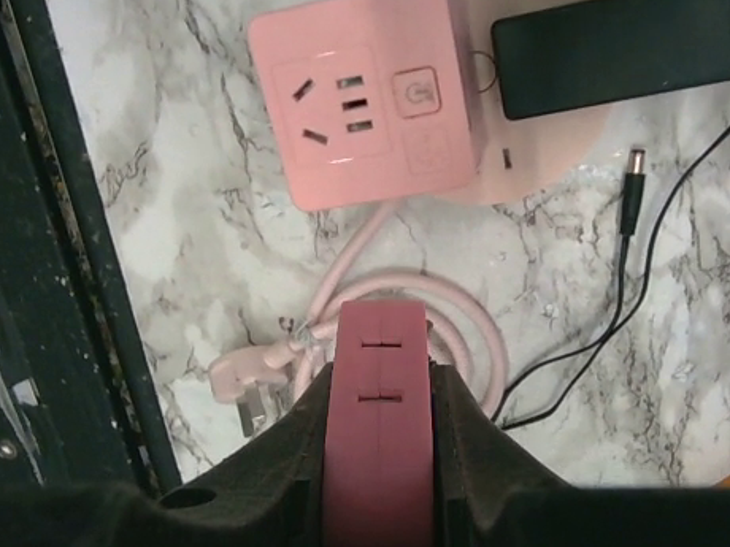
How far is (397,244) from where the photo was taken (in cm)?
29.0

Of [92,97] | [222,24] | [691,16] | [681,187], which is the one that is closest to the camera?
[691,16]

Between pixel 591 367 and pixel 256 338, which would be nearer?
pixel 591 367

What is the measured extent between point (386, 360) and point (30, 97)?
281 millimetres

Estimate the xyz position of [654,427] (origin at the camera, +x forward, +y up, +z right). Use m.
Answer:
(0.290, -0.076, 0.142)

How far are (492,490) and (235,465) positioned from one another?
0.036 meters

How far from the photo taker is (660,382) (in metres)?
0.282

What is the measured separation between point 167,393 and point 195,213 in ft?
0.356

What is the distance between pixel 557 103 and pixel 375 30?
5.8 centimetres

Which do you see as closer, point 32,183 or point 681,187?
point 681,187

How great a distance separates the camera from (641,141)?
0.817 ft

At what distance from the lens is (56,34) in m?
0.294

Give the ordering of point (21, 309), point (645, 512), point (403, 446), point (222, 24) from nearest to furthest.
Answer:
point (645, 512)
point (403, 446)
point (222, 24)
point (21, 309)

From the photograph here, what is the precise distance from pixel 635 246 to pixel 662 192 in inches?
1.02

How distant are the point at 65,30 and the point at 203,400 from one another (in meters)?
0.192

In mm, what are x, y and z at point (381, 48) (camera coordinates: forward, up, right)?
(177, 63, 5)

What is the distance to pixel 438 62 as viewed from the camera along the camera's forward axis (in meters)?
0.175

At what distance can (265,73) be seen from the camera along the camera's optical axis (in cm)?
18.8

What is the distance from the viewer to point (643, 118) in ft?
0.806

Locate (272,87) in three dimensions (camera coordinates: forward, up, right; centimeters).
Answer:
(18.9, 5.5, -2.7)

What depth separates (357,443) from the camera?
9.4cm

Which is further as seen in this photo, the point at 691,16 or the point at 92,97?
the point at 92,97

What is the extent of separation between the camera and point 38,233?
0.337 m
